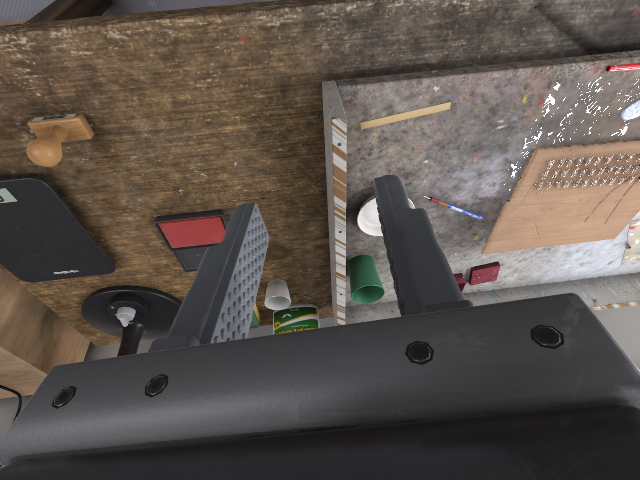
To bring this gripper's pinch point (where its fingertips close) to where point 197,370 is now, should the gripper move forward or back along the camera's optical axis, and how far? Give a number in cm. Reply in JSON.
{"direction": "back", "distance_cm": 8.5}

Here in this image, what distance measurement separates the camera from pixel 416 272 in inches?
3.68

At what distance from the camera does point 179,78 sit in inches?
16.23

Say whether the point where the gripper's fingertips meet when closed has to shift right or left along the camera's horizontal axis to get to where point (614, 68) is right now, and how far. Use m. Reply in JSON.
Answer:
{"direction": "right", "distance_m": 0.352}

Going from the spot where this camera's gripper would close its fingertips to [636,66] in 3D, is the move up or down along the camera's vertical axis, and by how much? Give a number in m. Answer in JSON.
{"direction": "up", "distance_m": 0.194}

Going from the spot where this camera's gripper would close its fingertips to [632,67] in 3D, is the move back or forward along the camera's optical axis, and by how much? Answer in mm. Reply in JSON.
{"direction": "forward", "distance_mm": 264}

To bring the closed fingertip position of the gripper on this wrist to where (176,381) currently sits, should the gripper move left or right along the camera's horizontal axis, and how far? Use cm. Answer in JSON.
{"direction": "left", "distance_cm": 2.7}

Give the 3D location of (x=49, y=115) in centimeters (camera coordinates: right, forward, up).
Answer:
(-33.1, 42.8, 15.2)

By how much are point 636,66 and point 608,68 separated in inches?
1.30

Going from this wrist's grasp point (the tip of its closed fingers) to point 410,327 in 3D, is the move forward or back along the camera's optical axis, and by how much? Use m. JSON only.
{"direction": "back", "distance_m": 0.089}

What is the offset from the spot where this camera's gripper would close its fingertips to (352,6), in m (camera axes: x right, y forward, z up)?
(0.036, 0.222, 0.238)

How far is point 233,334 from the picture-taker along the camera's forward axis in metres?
0.106

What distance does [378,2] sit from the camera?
37.6 centimetres

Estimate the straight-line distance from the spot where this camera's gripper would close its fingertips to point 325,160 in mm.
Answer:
382

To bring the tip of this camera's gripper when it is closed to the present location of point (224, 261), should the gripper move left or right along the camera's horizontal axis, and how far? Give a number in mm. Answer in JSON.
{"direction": "left", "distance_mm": 32}

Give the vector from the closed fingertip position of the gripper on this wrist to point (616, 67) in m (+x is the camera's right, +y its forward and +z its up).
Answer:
(0.354, 0.263, 0.192)

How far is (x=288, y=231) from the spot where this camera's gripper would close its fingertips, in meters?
0.476

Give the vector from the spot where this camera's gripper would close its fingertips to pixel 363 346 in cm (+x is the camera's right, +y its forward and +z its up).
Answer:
(0.9, -9.0, -3.3)
